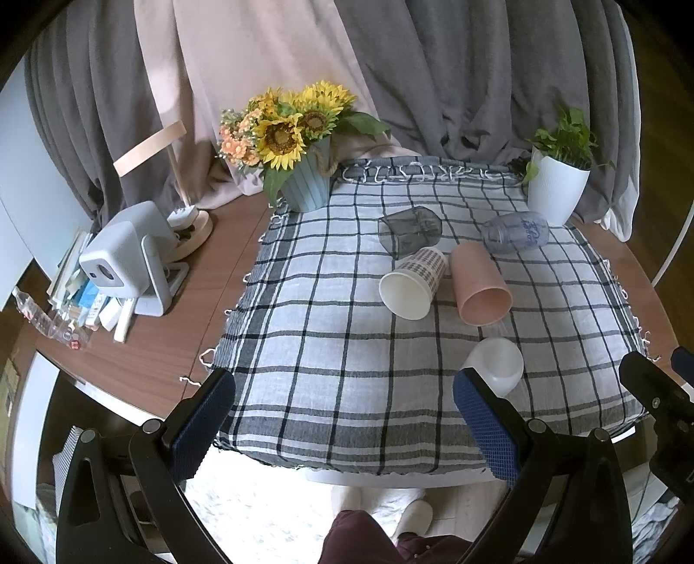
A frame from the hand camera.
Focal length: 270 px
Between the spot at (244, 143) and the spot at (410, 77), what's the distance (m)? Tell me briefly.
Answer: The actual distance between the spot at (244, 143) and the spot at (410, 77) is close to 0.361m.
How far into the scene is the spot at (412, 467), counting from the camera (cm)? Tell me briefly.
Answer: Seen from the camera, the spot at (412, 467) lies at a depth of 23.7cm.
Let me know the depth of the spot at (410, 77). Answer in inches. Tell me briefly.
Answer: In camera coordinates, the spot at (410, 77) has a depth of 15.7in.
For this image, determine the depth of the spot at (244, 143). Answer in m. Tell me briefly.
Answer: The z-distance from the camera to the spot at (244, 143) is 0.355m.
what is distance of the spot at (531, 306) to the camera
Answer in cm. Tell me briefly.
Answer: The spot at (531, 306) has a depth from the camera of 32.9cm.
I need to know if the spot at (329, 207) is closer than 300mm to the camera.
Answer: no
